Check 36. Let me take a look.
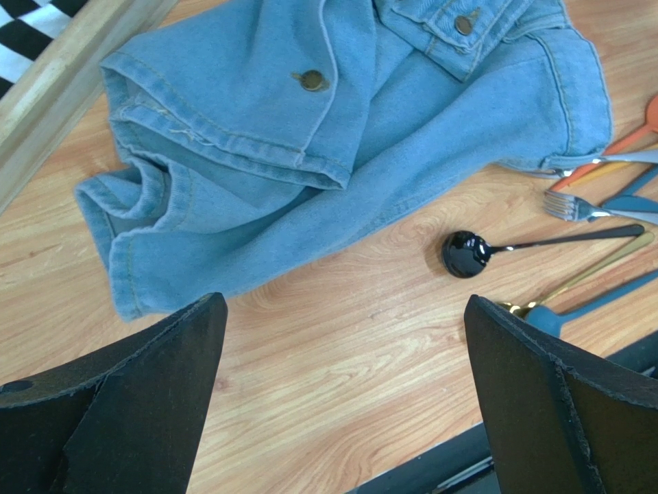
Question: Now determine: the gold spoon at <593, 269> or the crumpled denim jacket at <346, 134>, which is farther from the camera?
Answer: gold spoon

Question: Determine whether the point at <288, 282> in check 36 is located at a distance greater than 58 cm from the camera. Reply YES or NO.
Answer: NO.

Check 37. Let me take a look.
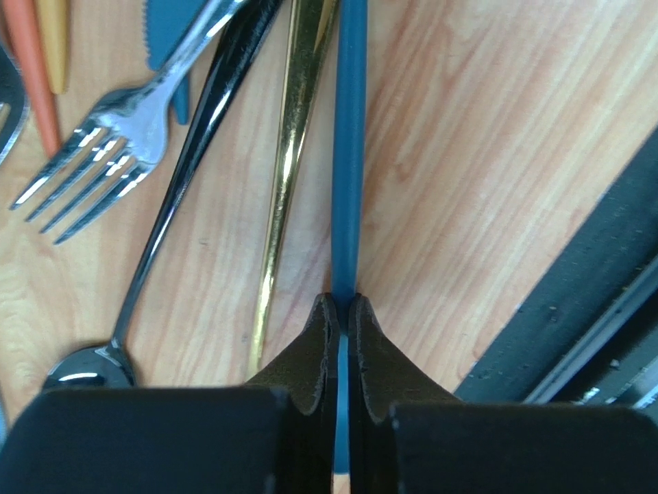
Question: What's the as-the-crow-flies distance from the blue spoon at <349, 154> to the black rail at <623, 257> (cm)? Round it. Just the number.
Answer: 9

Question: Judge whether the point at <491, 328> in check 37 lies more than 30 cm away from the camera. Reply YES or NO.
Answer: NO.

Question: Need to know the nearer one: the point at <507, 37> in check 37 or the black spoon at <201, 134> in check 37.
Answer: point at <507, 37> in check 37

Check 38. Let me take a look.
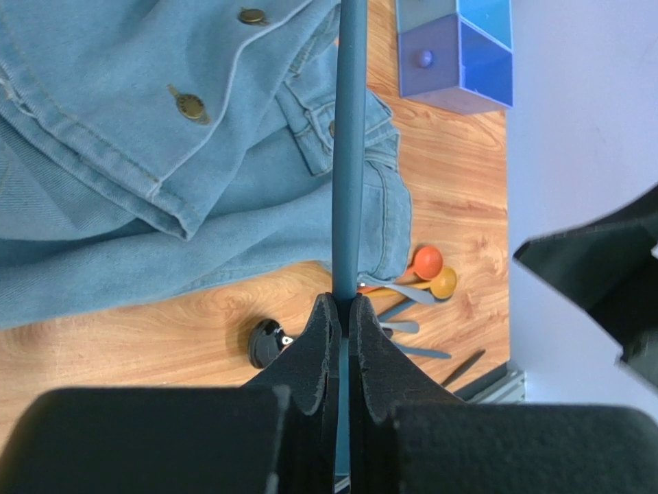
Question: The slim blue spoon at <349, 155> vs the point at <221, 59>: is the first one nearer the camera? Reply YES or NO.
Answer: YES.

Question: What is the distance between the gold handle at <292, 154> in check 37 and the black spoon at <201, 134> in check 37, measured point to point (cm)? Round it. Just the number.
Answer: 3

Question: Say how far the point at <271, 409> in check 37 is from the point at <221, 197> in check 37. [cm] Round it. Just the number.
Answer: 11

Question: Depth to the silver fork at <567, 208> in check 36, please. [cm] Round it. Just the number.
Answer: 39

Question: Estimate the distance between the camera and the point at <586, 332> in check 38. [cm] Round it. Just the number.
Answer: 74

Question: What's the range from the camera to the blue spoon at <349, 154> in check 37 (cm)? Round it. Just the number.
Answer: 12

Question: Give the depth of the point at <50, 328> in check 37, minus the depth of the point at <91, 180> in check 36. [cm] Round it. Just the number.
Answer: -11

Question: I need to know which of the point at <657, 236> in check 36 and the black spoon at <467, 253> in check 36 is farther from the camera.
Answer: point at <657, 236> in check 36

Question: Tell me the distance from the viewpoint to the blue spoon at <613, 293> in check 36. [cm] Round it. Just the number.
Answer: 38

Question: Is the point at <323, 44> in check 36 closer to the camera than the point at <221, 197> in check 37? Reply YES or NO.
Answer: NO.

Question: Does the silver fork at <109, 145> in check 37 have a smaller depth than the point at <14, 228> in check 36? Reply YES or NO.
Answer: YES.

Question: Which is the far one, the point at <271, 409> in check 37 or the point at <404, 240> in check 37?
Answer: point at <404, 240> in check 37

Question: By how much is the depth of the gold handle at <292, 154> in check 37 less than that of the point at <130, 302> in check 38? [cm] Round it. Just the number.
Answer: 14

